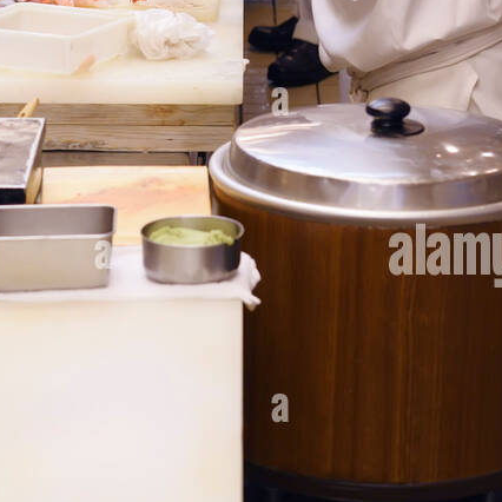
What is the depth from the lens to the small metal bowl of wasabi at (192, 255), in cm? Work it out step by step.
Edge pixels: (141, 249), (241, 249)
True size parallel to the image plane ≈ 11.8 cm
Size in pixels = 241 - 141 = 100 px
Focal length ≈ 1710 px
Depth = focal length · true size / size in pixels = 1710 · 11.8 / 100 = 201.8 cm
